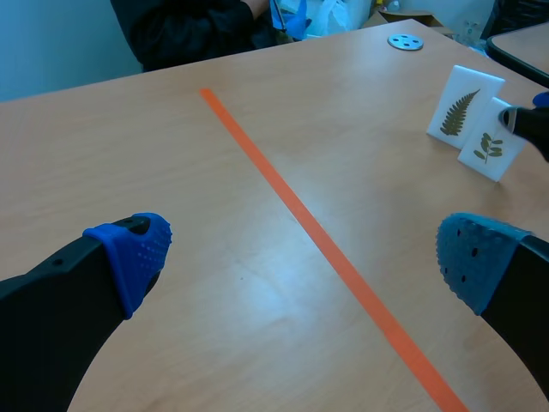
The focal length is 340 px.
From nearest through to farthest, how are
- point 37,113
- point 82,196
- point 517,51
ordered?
point 82,196
point 37,113
point 517,51

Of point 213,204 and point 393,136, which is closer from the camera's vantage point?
point 213,204

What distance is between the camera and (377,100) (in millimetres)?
559

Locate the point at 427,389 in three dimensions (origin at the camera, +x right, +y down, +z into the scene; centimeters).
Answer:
(12.7, 15.0, 28.4)

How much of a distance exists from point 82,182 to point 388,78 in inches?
20.65

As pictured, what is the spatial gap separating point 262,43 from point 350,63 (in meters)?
0.37

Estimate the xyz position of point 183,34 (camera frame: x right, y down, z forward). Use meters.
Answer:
(-0.225, -0.425, 0.798)

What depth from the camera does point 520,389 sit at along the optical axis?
287mm

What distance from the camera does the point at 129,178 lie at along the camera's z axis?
1.382 ft

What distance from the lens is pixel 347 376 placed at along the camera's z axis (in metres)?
0.29

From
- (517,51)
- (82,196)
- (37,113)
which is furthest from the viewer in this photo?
(517,51)

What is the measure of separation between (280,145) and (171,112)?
179mm

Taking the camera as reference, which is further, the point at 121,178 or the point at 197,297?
the point at 121,178

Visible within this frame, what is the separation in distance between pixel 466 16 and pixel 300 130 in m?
2.10

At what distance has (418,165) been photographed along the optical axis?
0.46 metres

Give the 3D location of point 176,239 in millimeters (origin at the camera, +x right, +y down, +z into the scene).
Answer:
(-110, 30, 368)

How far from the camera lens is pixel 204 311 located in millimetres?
319

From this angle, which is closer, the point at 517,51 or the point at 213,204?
the point at 213,204

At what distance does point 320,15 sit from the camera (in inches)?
65.26

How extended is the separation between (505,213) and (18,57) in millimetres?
1094

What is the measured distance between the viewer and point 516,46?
720 mm

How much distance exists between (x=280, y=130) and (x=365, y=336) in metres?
0.31

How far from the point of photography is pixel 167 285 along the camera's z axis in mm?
334
